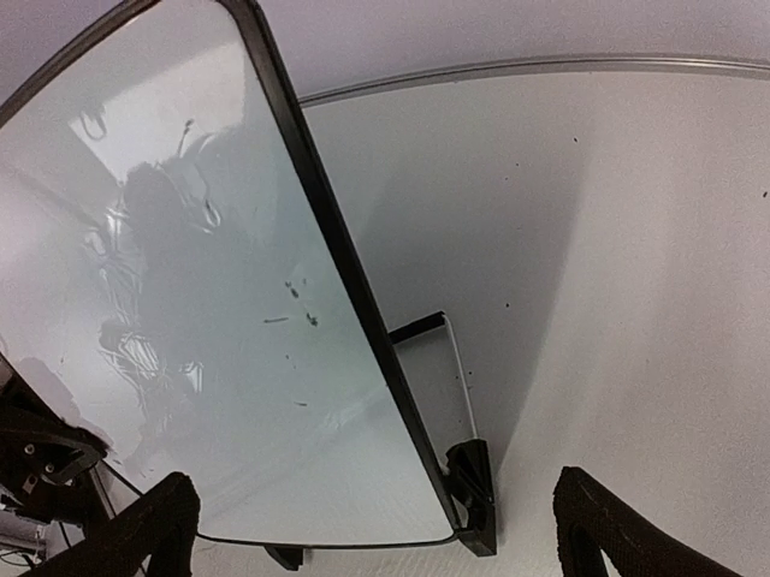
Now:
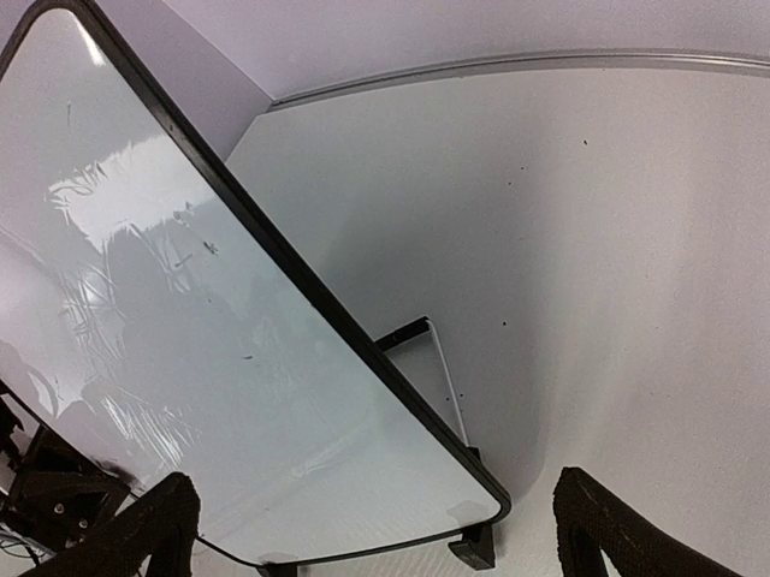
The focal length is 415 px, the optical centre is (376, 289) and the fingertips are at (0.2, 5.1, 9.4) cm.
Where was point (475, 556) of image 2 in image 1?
[479, 542]
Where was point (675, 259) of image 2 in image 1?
[660, 250]
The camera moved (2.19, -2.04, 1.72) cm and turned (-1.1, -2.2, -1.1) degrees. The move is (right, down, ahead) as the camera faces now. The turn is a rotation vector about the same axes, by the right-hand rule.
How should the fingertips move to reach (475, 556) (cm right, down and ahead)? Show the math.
In image 1: (479, 542)
Lens distortion: too large to triangulate
Depth by eye: about 19.0 cm
Right of the camera: about 5.4 cm
Down from the camera: about 14.6 cm
From the fingertips = (right, down, depth) - fingertips = (5.4, 14.6, 19.0) - (0.2, 5.1, 9.4) = (5.2, 9.5, 9.6) cm
Between the fingers? no
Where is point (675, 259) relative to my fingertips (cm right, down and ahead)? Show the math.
In image 1: (660, 250)
Lens distortion: too large to triangulate
Depth by eye: about 21.4 cm
Right of the camera: about 18.8 cm
Down from the camera: about -1.9 cm
From the fingertips = (right, down, depth) - fingertips = (18.8, -1.9, 21.4) - (0.2, 5.1, 9.4) = (18.6, -7.0, 12.0) cm
Between the fingers? no
